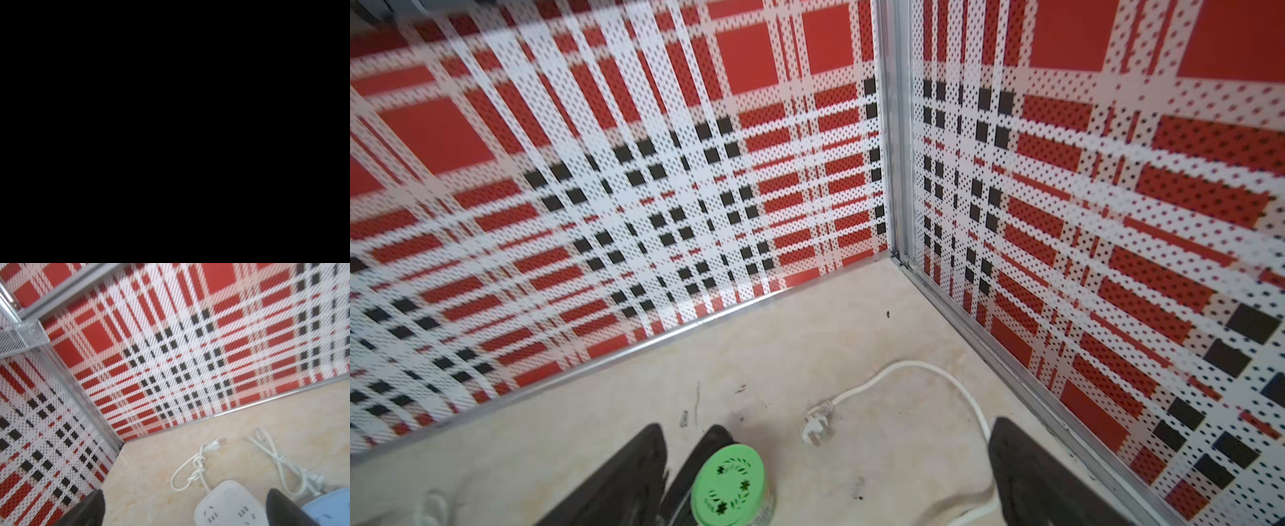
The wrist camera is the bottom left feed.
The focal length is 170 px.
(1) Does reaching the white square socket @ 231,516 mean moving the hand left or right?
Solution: Right
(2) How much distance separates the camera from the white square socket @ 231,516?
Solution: 10.1 inches
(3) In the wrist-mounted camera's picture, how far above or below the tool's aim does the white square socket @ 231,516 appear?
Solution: 6.8 inches down
